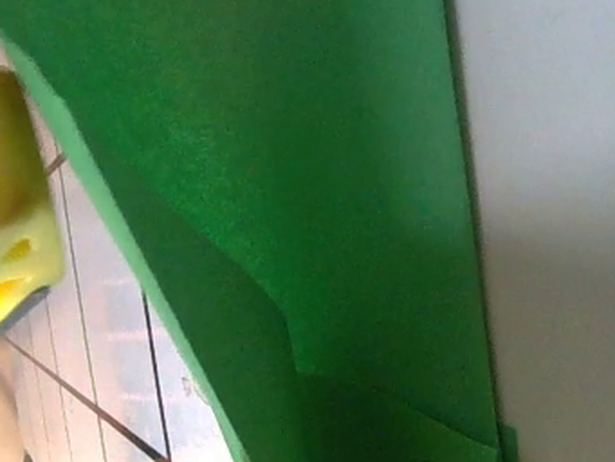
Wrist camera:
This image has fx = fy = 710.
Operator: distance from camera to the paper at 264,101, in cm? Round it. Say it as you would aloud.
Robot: Eight centimetres
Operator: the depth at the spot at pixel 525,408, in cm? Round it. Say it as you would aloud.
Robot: Seven centimetres
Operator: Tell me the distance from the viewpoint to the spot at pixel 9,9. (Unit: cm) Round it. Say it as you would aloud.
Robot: Seven centimetres
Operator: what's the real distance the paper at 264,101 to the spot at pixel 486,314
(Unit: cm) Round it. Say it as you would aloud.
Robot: Three centimetres
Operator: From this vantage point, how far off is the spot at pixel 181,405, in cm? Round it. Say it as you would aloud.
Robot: Eighteen centimetres
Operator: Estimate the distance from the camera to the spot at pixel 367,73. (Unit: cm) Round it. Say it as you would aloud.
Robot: Eight centimetres
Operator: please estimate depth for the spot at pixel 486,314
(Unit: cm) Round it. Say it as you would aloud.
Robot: Eight centimetres
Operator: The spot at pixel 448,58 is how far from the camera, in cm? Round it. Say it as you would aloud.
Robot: Seven centimetres
